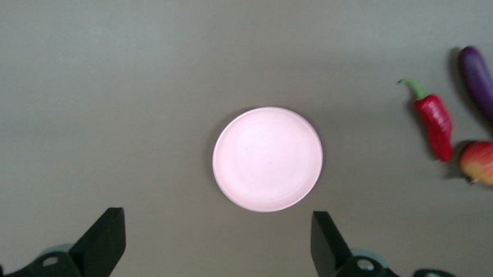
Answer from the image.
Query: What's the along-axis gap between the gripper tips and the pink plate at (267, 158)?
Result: 43.0 centimetres
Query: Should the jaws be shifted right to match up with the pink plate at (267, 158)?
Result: Yes
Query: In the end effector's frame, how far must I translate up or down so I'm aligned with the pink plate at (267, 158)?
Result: Down 6.8 centimetres
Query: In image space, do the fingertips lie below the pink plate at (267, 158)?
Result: Yes
